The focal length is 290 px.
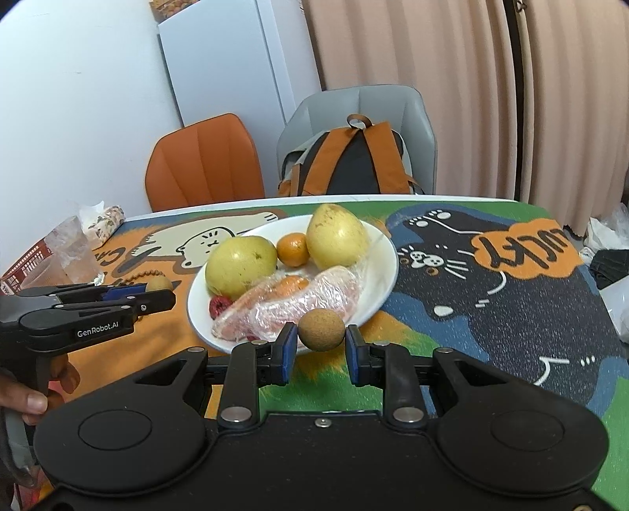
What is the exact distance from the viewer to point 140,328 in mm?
299

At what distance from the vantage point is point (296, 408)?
0.198 m

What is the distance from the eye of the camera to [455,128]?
1235mm

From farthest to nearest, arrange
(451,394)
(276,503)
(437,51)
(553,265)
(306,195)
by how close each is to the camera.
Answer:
(437,51) > (306,195) > (553,265) > (451,394) > (276,503)

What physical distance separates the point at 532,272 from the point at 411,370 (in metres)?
0.266

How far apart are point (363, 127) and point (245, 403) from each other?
756 mm

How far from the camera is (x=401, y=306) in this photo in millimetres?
262

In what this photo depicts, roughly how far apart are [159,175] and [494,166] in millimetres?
1550

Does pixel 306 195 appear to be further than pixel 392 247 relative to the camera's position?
Yes

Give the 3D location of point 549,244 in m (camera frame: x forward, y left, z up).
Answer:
(0.282, -0.280, 0.018)

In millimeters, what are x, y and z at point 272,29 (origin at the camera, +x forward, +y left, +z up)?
(803, 180, 826)

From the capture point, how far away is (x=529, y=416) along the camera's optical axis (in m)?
0.046

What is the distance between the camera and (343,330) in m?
0.143

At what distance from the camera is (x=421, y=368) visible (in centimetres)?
9.0

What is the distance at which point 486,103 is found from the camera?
3.614 ft

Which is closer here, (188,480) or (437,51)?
(188,480)

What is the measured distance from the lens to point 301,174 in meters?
0.731

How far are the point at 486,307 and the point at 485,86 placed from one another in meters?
1.339

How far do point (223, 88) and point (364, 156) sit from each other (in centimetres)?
71.6

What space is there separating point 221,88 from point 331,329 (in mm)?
1170

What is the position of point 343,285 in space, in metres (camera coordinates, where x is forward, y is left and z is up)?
(0.240, -0.017, -0.022)

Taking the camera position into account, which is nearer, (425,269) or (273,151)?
(425,269)

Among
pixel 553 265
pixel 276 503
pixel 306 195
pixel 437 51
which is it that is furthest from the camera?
pixel 437 51
